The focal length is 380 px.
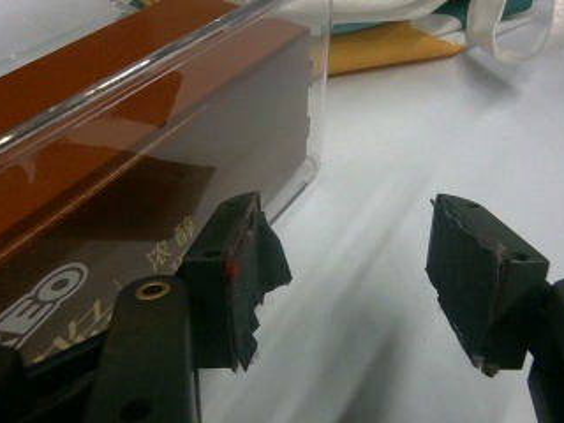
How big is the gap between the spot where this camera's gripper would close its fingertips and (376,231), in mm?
33

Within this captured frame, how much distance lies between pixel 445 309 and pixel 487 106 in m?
0.140

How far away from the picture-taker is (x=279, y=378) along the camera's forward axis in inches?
4.29

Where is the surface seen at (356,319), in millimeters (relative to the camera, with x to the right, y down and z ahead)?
(24, 34, 119)

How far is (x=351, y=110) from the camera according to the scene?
0.185 m

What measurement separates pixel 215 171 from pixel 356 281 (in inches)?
2.37

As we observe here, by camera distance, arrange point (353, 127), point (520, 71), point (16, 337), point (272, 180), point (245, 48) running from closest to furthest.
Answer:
point (16, 337)
point (245, 48)
point (272, 180)
point (353, 127)
point (520, 71)

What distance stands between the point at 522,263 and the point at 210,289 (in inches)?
2.12

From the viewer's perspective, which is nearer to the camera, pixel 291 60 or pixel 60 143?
pixel 60 143

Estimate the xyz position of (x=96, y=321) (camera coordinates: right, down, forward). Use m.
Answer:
(-0.039, 0.023, 0.084)

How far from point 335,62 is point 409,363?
145 millimetres

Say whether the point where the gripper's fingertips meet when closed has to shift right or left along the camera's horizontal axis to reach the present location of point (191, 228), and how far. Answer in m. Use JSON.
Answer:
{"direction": "left", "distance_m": 0.041}

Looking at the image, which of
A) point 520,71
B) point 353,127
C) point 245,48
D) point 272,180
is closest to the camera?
point 245,48

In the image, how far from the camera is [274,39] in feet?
0.337

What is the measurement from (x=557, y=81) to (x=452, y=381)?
7.16 inches

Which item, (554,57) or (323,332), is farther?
(554,57)

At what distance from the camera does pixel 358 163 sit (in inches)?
6.41

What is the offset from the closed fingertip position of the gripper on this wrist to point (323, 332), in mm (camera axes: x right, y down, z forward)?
(-6, 31, 5)

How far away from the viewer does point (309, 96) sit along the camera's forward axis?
0.130m

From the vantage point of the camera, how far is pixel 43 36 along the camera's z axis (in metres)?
0.234

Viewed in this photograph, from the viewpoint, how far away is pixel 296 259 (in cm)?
13.3

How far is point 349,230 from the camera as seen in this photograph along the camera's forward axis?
141 mm

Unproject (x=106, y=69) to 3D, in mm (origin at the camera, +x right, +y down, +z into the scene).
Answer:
(-43, -35, 97)

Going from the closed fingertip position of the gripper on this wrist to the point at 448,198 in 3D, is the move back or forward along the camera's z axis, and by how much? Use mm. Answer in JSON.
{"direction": "back", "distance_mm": 23}

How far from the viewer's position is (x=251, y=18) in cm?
7.9

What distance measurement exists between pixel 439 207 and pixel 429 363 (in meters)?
0.052
